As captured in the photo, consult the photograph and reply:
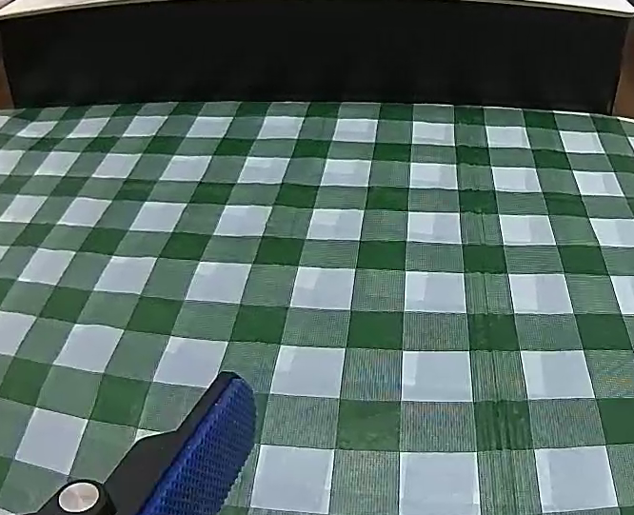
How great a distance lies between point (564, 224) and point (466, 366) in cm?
13.6

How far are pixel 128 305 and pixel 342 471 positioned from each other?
0.505ft

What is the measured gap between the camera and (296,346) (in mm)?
288

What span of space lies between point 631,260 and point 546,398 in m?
0.123

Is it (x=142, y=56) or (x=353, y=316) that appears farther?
(x=142, y=56)

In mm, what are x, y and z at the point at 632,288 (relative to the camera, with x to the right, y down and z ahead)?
(176, 20, 295)

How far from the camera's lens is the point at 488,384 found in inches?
10.22

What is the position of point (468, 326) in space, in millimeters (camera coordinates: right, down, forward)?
(76, 35, 288)

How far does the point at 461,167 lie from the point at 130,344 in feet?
0.822

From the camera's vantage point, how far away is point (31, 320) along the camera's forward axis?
311mm

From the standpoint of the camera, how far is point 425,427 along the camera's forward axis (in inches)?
9.67

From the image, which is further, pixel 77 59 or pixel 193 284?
pixel 77 59

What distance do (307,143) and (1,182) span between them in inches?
10.13

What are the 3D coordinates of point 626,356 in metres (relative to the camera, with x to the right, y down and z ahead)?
(0.151, 0.052, 0.260)

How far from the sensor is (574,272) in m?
0.310

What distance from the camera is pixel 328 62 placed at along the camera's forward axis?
1.519 feet

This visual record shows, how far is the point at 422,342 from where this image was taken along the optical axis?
0.928ft

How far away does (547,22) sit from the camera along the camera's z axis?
41.0cm

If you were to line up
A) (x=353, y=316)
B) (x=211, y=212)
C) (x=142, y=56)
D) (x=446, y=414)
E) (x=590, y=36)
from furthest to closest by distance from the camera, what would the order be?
(x=142, y=56) → (x=590, y=36) → (x=211, y=212) → (x=353, y=316) → (x=446, y=414)

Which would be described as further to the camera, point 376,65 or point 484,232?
point 376,65

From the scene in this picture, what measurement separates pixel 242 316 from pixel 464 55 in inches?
11.03

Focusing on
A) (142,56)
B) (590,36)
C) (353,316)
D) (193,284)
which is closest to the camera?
(353,316)

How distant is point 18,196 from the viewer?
411 millimetres
